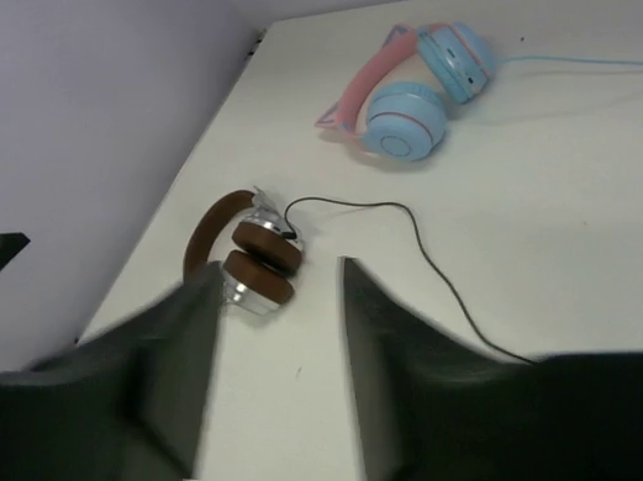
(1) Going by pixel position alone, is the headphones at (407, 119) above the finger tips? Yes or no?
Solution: Yes.
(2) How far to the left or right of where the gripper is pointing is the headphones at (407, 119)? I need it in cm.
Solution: Close to 11.1cm right.
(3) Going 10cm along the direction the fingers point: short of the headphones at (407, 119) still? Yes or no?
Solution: Yes.
